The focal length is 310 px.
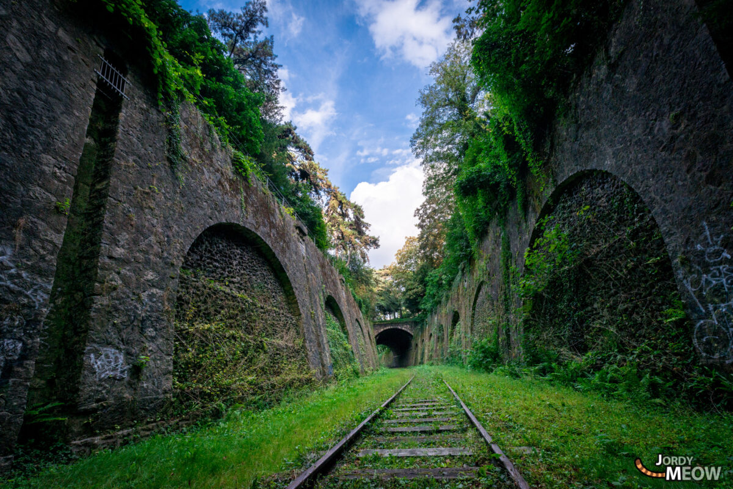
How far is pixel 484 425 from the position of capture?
434cm

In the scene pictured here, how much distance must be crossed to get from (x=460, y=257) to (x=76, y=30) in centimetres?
1981

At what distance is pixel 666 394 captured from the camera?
488 centimetres

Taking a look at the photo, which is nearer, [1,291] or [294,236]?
[1,291]

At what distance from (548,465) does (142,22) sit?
8460mm

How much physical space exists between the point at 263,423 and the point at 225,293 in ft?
10.5

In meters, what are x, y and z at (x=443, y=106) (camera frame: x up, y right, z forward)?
(9.19, 5.16, 20.73)

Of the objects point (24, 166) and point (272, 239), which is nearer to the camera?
point (24, 166)

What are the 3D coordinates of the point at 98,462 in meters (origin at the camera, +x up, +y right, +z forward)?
(-2.40, -2.96, 3.42)

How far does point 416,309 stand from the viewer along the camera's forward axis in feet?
128

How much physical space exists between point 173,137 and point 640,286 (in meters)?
9.37

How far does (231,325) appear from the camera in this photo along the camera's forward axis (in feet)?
24.4

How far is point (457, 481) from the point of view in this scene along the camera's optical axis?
2.71 m

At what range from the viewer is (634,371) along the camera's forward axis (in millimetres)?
5348

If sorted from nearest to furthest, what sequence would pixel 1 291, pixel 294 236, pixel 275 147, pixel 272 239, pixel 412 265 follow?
pixel 1 291, pixel 272 239, pixel 294 236, pixel 275 147, pixel 412 265

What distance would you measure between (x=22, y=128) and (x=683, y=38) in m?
9.04

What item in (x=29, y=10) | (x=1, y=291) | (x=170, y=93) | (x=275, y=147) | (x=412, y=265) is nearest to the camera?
(x=1, y=291)

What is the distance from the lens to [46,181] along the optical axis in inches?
157

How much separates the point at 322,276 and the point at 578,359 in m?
11.5

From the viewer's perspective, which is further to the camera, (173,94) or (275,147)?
(275,147)

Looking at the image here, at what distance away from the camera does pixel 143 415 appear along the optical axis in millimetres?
4668

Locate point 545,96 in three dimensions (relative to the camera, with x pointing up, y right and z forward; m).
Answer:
(3.78, 4.59, 7.96)

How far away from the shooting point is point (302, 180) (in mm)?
25844
